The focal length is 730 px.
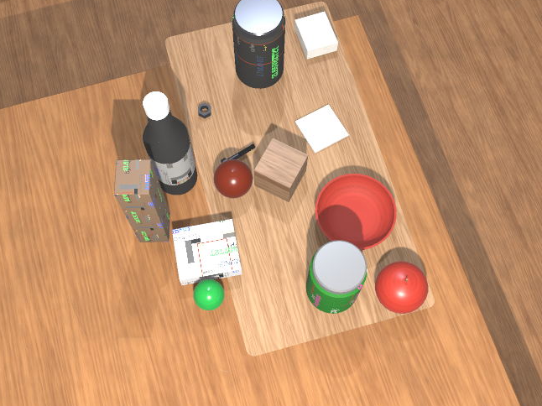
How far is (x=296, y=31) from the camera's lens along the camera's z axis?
1.169m

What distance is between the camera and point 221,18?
75.58 inches

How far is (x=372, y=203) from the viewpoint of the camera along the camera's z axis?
106.7 centimetres

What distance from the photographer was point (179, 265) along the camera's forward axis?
1009 millimetres

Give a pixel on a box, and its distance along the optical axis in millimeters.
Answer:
[206, 252], 1016 millimeters

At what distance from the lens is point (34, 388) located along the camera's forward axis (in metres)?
0.978

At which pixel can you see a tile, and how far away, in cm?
[321, 128], 111.1 cm

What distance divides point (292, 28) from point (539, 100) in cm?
92.1

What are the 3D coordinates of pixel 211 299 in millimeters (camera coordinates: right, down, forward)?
(-80, 130, 983)

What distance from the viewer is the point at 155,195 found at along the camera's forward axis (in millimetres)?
923

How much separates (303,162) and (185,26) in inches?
39.50

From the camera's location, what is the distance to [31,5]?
193.1 centimetres

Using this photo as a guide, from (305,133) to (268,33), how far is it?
17.5 centimetres

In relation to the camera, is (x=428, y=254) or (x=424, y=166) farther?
(x=424, y=166)

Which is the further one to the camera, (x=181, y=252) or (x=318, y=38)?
(x=318, y=38)

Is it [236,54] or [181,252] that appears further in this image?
[236,54]

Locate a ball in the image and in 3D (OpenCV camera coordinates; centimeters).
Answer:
[233,179], at (-5.3, -3.4, 102.7)

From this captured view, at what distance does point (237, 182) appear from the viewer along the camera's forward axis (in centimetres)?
102.9

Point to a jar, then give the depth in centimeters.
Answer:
(258, 40), 101.4 centimeters

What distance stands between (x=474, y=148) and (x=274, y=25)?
93.6 centimetres

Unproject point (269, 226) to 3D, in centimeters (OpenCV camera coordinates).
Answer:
(-0.2, 3.5, 106.0)
